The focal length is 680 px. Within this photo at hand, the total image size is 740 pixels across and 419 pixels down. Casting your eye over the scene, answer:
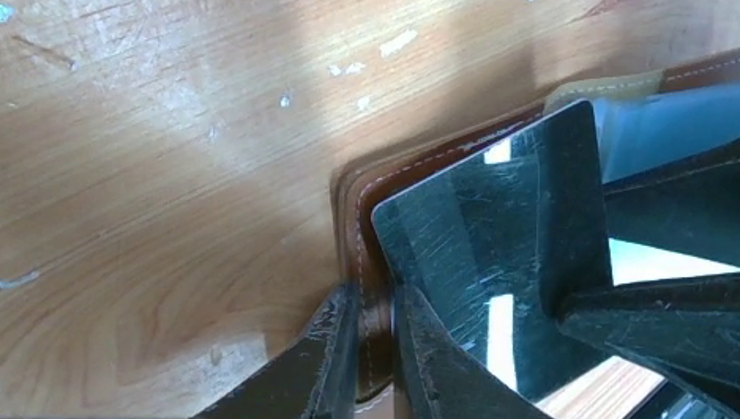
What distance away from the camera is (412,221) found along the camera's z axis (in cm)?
14.4

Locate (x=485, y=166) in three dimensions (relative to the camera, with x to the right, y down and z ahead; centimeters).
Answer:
(2.5, -0.9, 14.9)

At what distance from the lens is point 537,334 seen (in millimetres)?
174

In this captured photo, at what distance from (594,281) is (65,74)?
0.133 metres

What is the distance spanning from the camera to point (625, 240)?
189mm

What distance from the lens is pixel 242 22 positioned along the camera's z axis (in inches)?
4.35

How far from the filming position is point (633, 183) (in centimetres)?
17.6

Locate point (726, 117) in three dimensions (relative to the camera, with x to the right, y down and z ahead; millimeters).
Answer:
(99, -26, 188)

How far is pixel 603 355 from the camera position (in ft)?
0.614

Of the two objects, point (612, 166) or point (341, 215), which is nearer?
point (341, 215)

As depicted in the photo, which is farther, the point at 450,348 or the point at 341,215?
the point at 341,215

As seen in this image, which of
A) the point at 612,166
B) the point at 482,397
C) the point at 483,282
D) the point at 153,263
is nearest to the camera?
the point at 482,397

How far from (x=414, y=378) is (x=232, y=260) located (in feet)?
0.163

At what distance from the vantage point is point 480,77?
152 millimetres

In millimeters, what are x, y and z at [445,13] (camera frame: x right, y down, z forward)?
(15, -40, 138)

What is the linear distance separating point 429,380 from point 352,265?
0.058 m

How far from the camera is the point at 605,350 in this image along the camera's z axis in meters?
0.169

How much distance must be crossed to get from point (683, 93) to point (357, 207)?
0.333ft

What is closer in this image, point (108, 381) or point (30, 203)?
point (30, 203)

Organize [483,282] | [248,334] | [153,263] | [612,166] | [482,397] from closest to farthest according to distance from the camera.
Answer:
[482,397] → [153,263] → [248,334] → [483,282] → [612,166]

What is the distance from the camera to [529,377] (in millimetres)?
178

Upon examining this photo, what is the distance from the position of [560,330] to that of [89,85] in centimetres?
12.4

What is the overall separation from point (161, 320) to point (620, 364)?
212 mm
